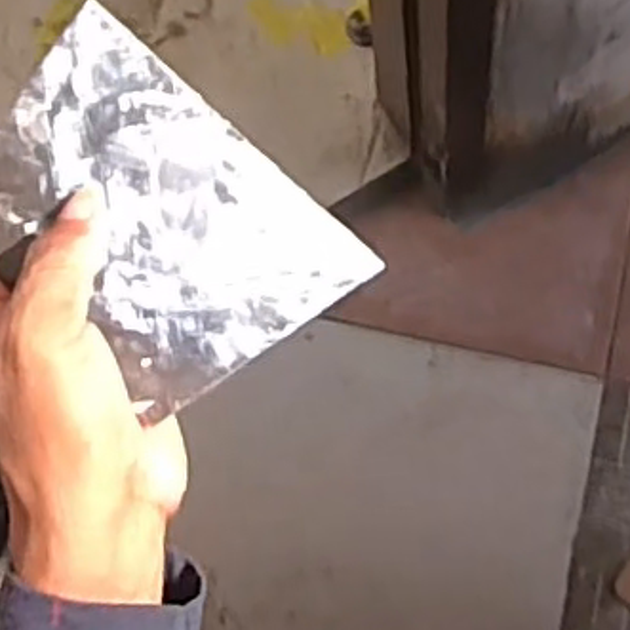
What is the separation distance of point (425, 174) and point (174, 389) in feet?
1.938

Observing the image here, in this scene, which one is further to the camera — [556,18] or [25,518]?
[556,18]

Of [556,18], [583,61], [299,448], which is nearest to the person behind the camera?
[556,18]

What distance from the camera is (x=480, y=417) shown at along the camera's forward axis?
880mm

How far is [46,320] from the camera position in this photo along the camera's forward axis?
0.353m

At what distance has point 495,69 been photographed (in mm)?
750

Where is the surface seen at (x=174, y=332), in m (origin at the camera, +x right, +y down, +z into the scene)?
(-0.050, 0.006, 0.387)

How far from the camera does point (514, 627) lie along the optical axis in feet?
2.726

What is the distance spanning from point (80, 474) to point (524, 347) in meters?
0.603

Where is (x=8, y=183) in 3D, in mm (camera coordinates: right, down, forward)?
(-111, -48, 402)

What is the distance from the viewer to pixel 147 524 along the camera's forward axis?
1.227 ft

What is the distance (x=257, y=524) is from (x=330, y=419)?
100mm

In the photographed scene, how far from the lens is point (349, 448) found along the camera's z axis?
2.865 feet

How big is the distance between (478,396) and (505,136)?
0.703ft

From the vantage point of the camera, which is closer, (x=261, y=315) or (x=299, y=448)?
(x=261, y=315)

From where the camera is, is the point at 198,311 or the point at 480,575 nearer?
the point at 198,311

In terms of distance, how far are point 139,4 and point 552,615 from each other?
2.156 feet

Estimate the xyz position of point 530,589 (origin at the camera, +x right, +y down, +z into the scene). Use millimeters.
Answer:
(168, 214, 838)

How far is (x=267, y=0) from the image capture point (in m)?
1.003

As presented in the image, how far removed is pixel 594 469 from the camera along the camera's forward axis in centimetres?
86.4

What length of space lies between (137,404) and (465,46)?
0.426m

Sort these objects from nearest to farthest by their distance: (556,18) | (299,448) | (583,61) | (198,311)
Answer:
(198,311)
(556,18)
(583,61)
(299,448)

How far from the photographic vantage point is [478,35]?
2.314 ft
